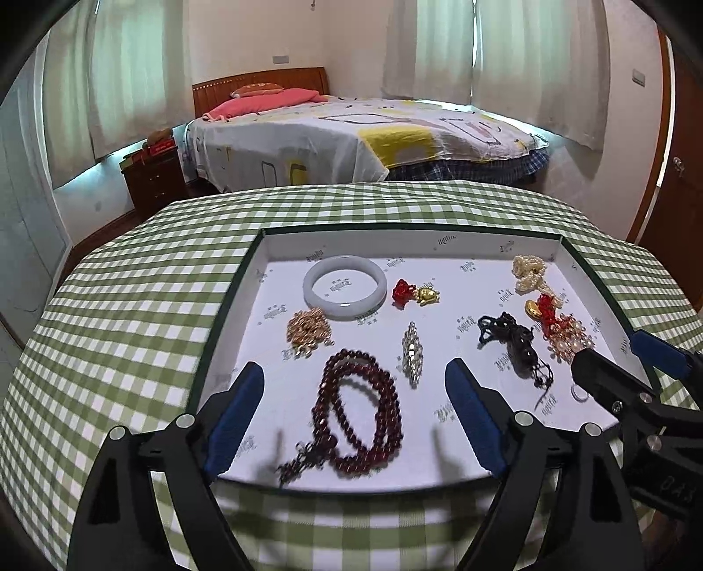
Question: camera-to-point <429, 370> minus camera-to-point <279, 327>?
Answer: -2.8 cm.

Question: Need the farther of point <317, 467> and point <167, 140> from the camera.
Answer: Point <167, 140> is the more distant one.

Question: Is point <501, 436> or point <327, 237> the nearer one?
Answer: Point <501, 436> is closest.

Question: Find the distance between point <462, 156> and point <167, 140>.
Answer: About 197.0 cm apart.

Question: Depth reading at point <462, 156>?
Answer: Close to 66.9 cm.

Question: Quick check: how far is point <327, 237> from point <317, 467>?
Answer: approx 19.3 cm

